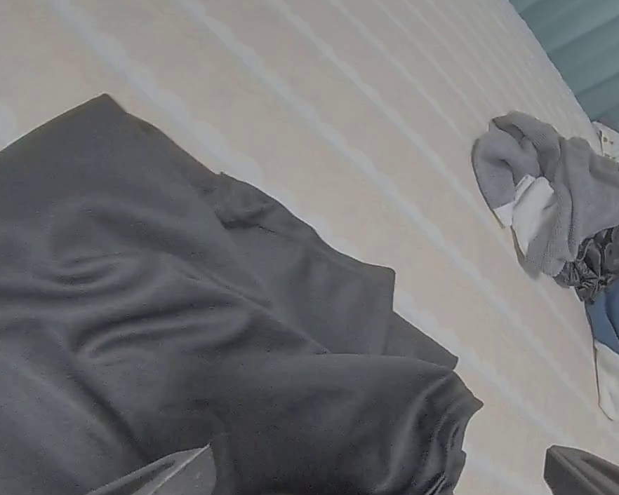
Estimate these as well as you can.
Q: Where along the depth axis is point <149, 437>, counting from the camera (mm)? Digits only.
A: 141
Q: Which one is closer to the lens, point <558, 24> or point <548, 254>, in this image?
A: point <548, 254>
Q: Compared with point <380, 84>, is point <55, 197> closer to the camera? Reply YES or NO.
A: YES
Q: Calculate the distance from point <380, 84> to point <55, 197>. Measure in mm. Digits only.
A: 286
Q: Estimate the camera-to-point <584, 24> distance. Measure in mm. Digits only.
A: 1004
